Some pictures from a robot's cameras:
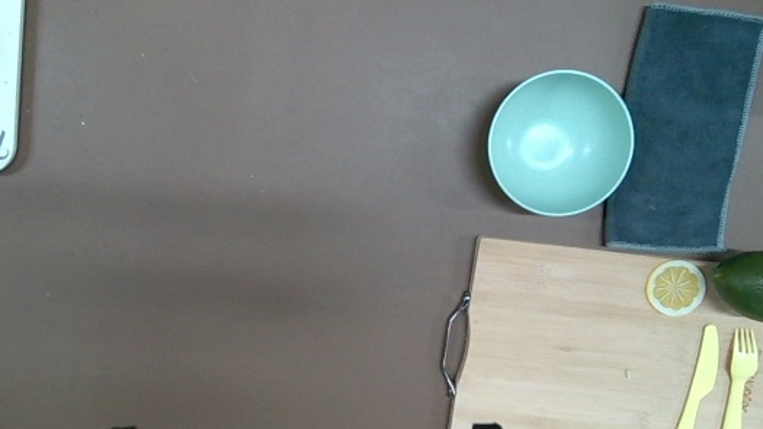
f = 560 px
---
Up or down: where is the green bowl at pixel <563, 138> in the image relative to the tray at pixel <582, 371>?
up
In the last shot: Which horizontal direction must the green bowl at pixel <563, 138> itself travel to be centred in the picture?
left
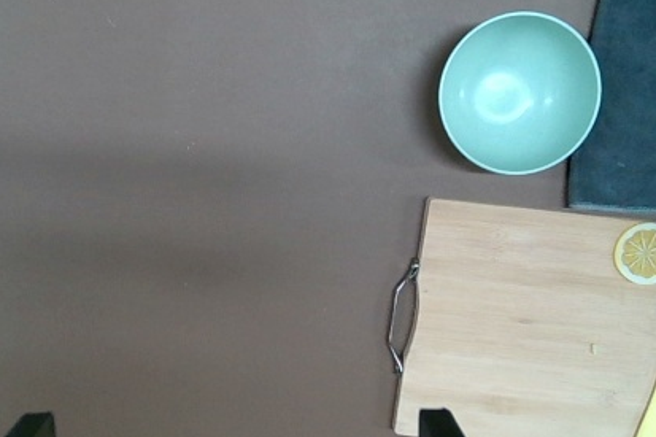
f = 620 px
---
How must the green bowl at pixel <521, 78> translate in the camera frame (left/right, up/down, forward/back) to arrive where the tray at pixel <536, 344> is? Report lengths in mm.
right: 28 mm, down: 245 mm and forward: 36 mm
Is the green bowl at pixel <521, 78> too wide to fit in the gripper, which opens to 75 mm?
yes
